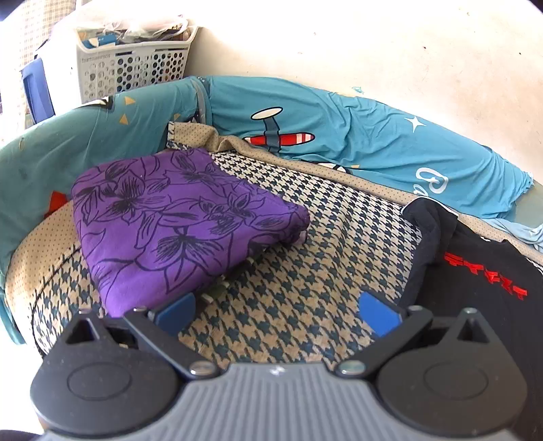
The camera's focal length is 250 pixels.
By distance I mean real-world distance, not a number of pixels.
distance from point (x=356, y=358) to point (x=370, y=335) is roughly 21.9 cm
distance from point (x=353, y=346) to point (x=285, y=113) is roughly 48.2 cm
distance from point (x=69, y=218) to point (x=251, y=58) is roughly 57.1 cm
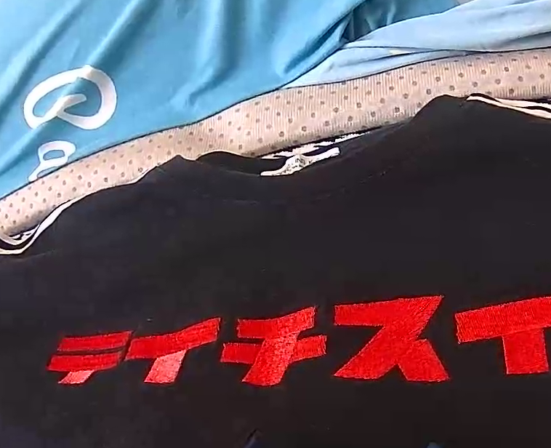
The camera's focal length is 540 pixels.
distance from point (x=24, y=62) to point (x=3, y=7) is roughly 4.8 cm
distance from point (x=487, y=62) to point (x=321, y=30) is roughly 9.6 cm
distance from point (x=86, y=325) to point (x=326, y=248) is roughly 11.7 cm
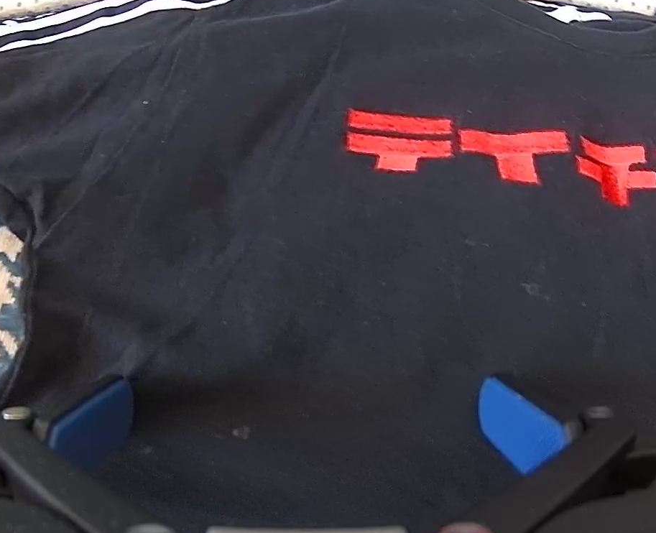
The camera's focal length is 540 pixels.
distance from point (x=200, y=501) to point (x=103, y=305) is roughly 6.9 cm
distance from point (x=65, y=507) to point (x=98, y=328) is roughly 9.6 cm
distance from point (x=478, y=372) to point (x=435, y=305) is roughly 2.5 cm
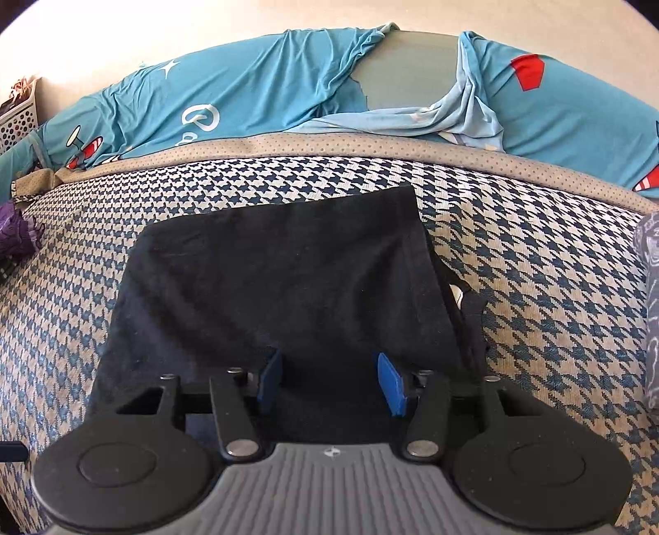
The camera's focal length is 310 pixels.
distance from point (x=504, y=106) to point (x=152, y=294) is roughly 43.0 cm
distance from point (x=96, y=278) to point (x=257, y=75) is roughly 33.6 cm
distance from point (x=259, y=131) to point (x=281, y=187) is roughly 14.3 cm
